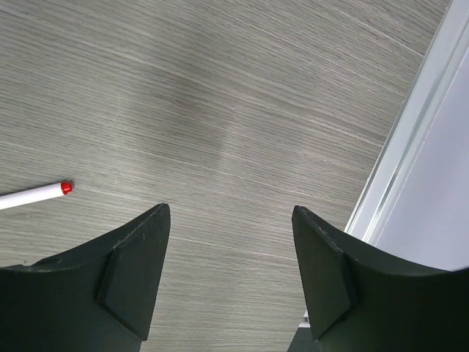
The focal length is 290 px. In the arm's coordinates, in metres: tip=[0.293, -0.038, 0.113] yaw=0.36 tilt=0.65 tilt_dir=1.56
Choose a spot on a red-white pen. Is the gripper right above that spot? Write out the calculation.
Red-white pen: at (57, 190)
Spot straight below the gripper: (201, 165)
Error right in the image ≈ -0.108 m
Error up in the image ≈ -0.011 m
Image right, in the arm's axes = (cos(yaw), sin(yaw)) = (cos(0.36), sin(0.36)) = (0.936, 0.352)
Image up, in the arm's axes = (-sin(yaw), cos(yaw)) = (-0.352, 0.936)
Move = error right · image right + error up · image up = -0.108 · (0.936, 0.352) + (-0.011) · (-0.352, 0.936) = (-0.097, -0.048) m
Target = tip + move = (0.293, -0.038) + (-0.097, -0.048) = (0.196, -0.086) m
Distance to move = √((-0.097)² + (-0.048)²) = 0.108 m
Lined up (within 0.02 m)? 0.108 ≥ 0.02, so no
